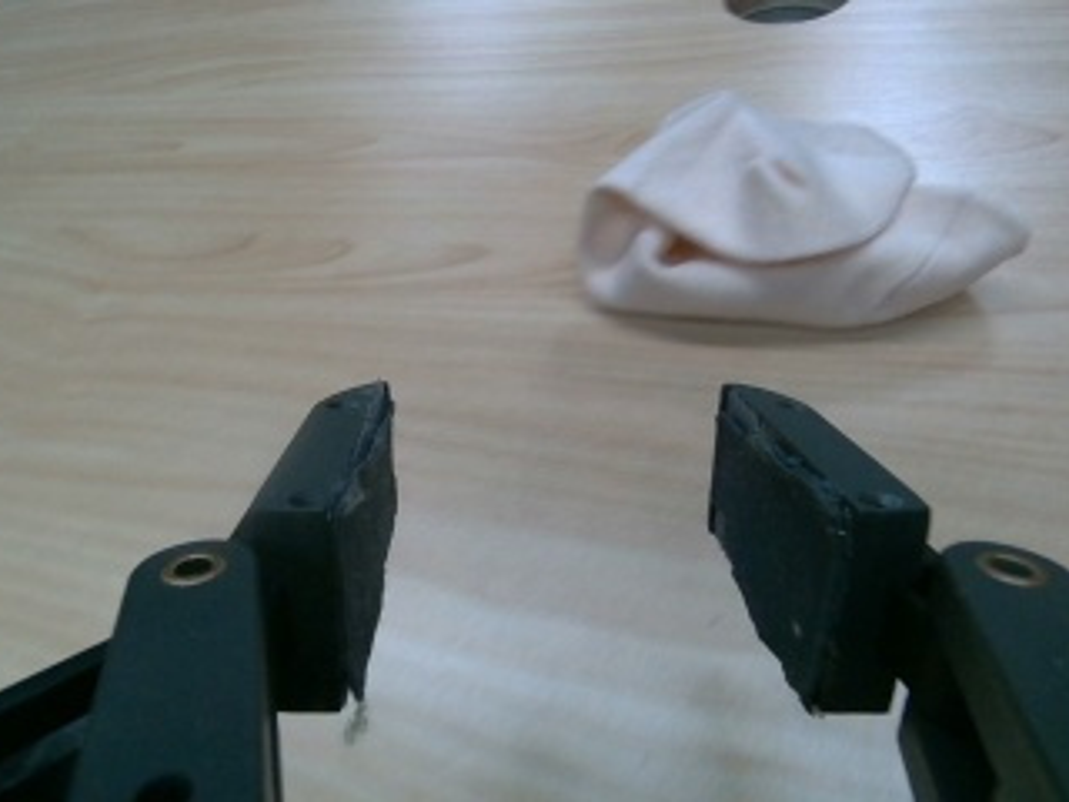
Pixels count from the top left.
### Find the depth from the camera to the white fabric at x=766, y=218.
17.4 cm

